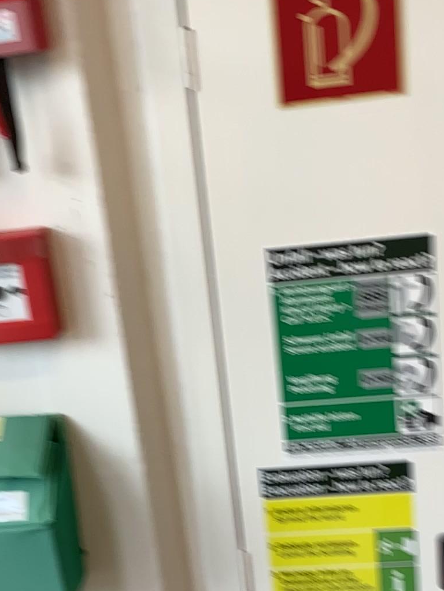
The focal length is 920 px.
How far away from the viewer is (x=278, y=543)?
1.26 meters

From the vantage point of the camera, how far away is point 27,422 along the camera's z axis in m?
1.17

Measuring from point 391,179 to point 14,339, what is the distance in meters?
0.50

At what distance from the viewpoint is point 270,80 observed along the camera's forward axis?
3.61 ft

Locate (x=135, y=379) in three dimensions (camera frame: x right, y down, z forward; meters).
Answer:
(-0.11, 0.11, 1.18)

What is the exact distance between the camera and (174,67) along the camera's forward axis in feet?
3.62

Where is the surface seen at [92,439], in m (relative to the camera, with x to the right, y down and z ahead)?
(-0.17, 0.19, 1.19)

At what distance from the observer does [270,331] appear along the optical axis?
118 cm

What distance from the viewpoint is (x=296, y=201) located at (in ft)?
3.74

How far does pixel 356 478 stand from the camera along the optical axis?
4.03 feet

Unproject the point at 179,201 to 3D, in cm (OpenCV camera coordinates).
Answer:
(-5, -12, 114)

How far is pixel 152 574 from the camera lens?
1243 mm

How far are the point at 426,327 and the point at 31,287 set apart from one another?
494mm

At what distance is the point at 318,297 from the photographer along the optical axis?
1.16 metres
